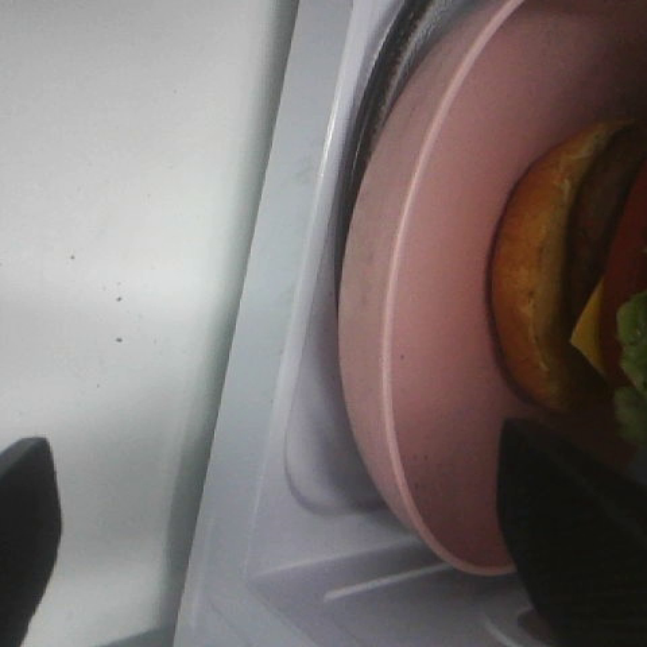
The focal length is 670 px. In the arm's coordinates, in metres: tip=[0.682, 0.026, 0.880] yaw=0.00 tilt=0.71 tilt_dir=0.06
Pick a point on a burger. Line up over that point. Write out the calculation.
Burger: pixel (597, 256)
Going straight down, the gripper lands at: (21, 315)
Error right in the picture: about 0.144 m
Error up in the picture: about 0.014 m
Picture right, in the arm's axes = (cos(yaw), sin(yaw)) = (cos(0.00), sin(0.00)) = (1.000, 0.000)
Picture up, in the arm's axes = (-sin(yaw), cos(yaw)) = (0.000, 1.000)
Move = error right * picture right + error up * picture up = 0.144 * (1.000, 0.000) + 0.014 * (0.000, 1.000) = (0.144, 0.014) m
New position = tip + move = (0.682, 0.026) + (0.144, 0.014) = (0.826, 0.040) m
Distance to move = sqrt(0.144^2 + 0.014^2) = 0.145 m
Lined up before the move (within 0.02 m)? 0.145 >= 0.02, so no
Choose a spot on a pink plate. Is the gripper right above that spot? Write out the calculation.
Pink plate: pixel (531, 70)
Going straight down, the gripper lands at: (21, 315)
Error right in the picture: about 0.161 m
Error up in the picture: about 0.069 m
Picture right, in the arm's axes = (cos(yaw), sin(yaw)) = (cos(0.00), sin(0.00)) = (1.000, 0.000)
Picture up, in the arm's axes = (-sin(yaw), cos(yaw)) = (0.000, 1.000)
Move = error right * picture right + error up * picture up = 0.161 * (1.000, 0.000) + 0.069 * (0.000, 1.000) = (0.161, 0.069) m
New position = tip + move = (0.682, 0.026) + (0.161, 0.069) = (0.843, 0.095) m
Distance to move = sqrt(0.161^2 + 0.069^2) = 0.175 m
Lined up (within 0.02 m)? 0.175 >= 0.02, so no
